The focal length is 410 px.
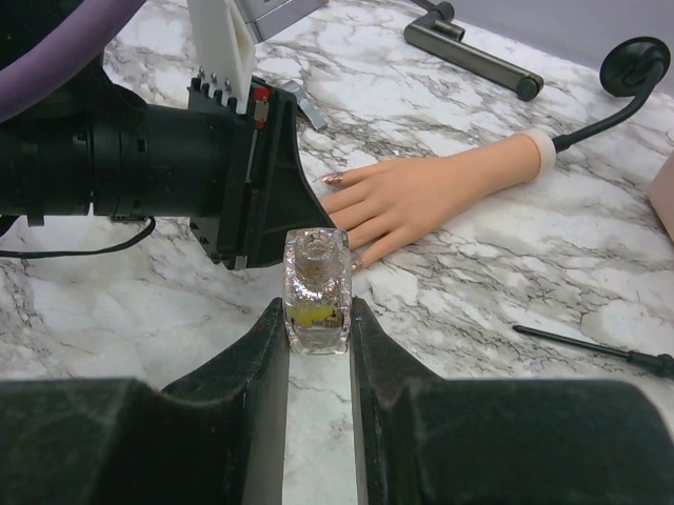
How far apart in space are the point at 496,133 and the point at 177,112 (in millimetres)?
362

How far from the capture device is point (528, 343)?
309 millimetres

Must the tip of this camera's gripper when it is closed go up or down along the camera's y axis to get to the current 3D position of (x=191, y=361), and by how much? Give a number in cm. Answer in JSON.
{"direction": "down", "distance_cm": 5.6}

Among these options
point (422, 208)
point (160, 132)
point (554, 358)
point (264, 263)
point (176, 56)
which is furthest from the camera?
point (176, 56)

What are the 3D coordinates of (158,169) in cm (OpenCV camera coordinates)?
(-8.3, -3.9, 18.9)

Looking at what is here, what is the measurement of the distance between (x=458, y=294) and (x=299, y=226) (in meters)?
0.150

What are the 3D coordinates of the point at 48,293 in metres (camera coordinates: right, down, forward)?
(-0.225, 0.030, 0.317)

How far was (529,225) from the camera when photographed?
0.376 metres

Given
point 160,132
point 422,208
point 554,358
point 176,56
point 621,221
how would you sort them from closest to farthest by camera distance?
point 160,132 < point 554,358 < point 422,208 < point 621,221 < point 176,56

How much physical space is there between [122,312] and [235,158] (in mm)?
183

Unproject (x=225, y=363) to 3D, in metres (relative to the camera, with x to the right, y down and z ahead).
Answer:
(-0.025, 0.024, 0.091)

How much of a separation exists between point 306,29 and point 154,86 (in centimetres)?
22.5

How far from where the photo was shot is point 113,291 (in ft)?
1.049

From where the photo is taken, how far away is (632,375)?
0.297m

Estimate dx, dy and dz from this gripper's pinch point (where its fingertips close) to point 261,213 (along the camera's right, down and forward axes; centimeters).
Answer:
(-3.6, -4.2, 7.4)

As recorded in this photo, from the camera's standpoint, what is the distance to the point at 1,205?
16.5 centimetres

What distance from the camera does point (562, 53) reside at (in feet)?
1.834

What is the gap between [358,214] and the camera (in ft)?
1.131

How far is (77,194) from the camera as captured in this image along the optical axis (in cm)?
17.6

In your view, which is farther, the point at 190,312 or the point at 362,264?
the point at 362,264

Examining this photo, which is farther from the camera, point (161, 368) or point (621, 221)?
point (621, 221)

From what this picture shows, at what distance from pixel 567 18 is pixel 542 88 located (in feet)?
0.368

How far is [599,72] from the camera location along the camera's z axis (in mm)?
487

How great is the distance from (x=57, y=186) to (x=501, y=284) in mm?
306

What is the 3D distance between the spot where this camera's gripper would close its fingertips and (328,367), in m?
0.155

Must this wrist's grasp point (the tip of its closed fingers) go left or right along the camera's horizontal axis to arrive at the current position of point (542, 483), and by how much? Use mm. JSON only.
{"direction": "right", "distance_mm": 21}
